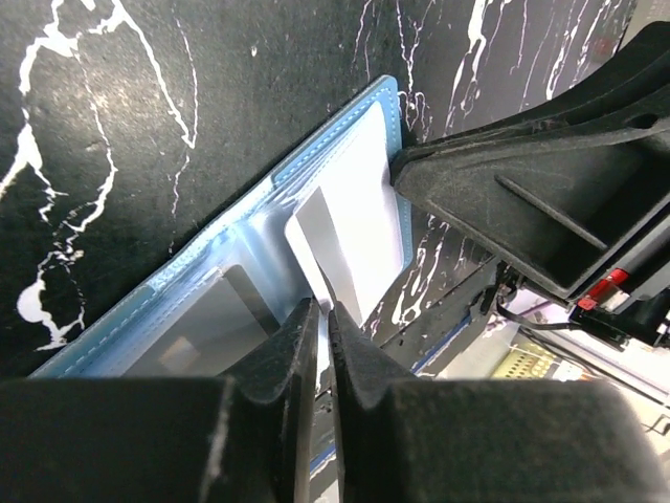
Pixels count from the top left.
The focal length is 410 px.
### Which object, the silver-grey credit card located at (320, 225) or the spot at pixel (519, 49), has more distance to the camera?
The spot at pixel (519, 49).

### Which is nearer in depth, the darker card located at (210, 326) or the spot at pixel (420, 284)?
The darker card located at (210, 326).

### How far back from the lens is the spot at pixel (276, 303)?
13.6cm.

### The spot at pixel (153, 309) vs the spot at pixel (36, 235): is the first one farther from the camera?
Yes.

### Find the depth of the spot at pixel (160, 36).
7.9cm.

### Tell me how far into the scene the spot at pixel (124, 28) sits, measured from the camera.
7.4cm.

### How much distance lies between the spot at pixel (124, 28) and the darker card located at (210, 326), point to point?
7.6cm.

